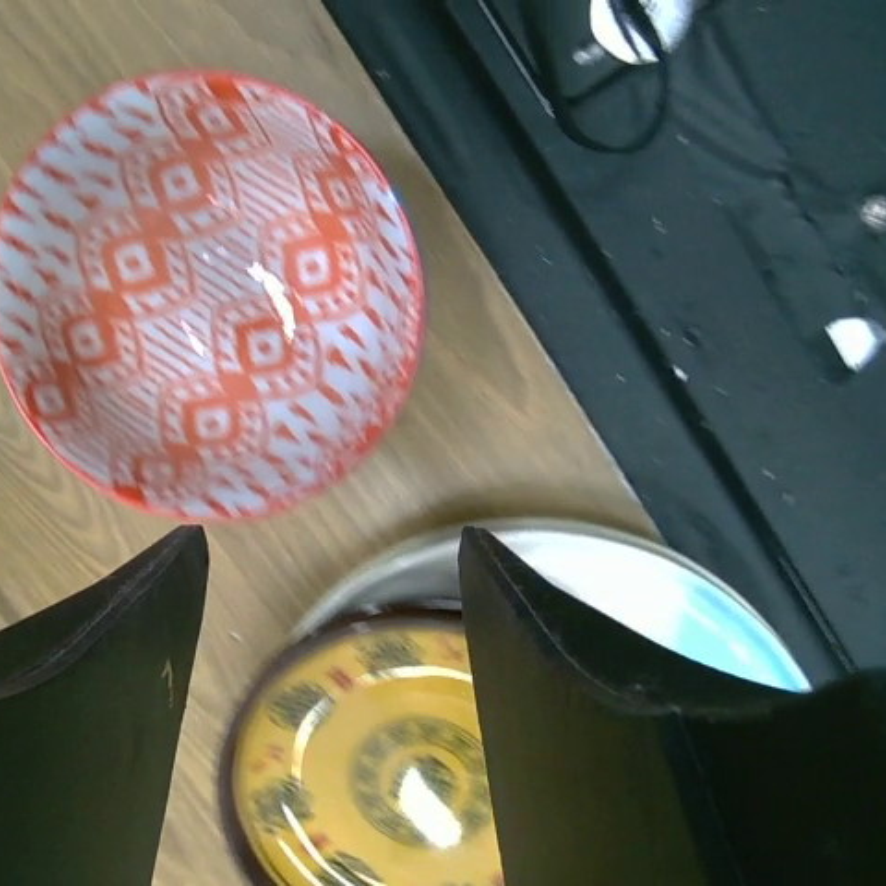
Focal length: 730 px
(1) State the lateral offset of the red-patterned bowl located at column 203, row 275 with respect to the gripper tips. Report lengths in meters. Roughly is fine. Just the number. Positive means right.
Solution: -0.04
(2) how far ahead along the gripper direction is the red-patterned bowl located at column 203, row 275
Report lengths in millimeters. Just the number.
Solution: 109
